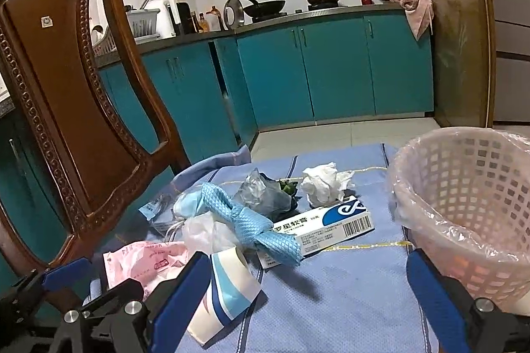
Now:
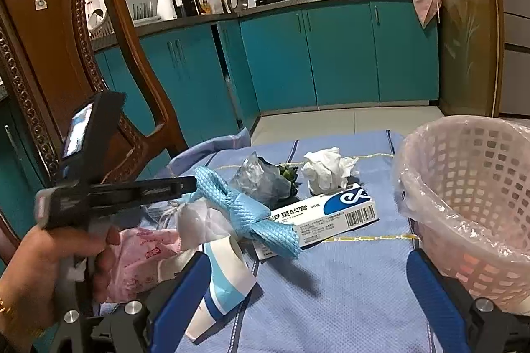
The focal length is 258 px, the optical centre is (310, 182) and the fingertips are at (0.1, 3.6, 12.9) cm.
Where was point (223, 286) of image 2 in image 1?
[230, 292]
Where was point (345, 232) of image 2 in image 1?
[343, 241]
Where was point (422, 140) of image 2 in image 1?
[414, 152]
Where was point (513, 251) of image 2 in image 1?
[500, 252]
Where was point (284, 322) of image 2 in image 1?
[287, 325]
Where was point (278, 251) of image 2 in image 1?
[281, 260]
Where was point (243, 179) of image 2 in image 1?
[246, 194]
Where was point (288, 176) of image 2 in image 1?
[288, 190]
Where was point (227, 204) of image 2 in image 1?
[232, 217]
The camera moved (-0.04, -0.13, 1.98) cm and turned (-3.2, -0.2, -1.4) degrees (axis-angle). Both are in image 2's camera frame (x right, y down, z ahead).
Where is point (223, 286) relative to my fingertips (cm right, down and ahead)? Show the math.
In image 1: (230, 292)
Lens distortion: too large to triangulate
Depth by eye ≈ 19.6 cm
Right of the camera ≈ -7.3 cm
Down from the camera ≈ 8.7 cm
From the fingertips = (right, down, depth) - fingertips = (-7.3, 8.7, 19.6) - (0.1, 3.6, 12.9) = (-7.4, 5.1, 6.7) cm
Between the fingers? no
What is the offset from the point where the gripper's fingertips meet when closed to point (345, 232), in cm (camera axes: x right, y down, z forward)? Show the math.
In image 1: (343, 241)
Lens distortion: small
With the camera's turn undone = (343, 241) rotated by (3.2, 0.2, 1.4) degrees = (342, 227)
Disparity in y = 227 - 232 = -5 px, too small to triangulate
Depth by eye ≈ 26.4 cm
Right of the camera = (x - centre x) · depth / focal length = (345 - 310) · 26.4 / 258 = 3.6 cm
Down from the camera = (y - centre y) · depth / focal length = (232 - 182) · 26.4 / 258 = 5.1 cm
From the fingertips = (right, down, depth) - fingertips = (3.6, 5.1, 26.4) - (0.1, 3.6, 12.9) = (3.5, 1.5, 13.5) cm
Between the fingers? no
